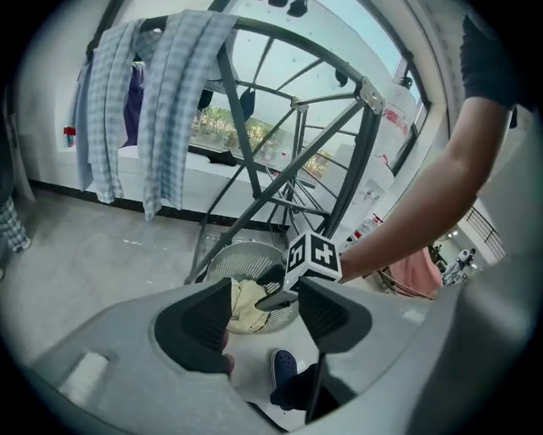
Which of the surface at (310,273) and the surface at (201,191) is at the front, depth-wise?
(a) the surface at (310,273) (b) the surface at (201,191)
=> a
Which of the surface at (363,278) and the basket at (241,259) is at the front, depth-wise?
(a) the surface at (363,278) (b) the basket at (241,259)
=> b
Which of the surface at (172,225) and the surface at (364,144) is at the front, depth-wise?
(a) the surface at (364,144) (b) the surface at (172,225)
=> a
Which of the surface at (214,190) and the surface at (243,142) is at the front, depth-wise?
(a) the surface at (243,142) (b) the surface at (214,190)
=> a
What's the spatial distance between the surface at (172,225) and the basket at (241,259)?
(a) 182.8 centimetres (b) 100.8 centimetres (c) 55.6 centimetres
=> c
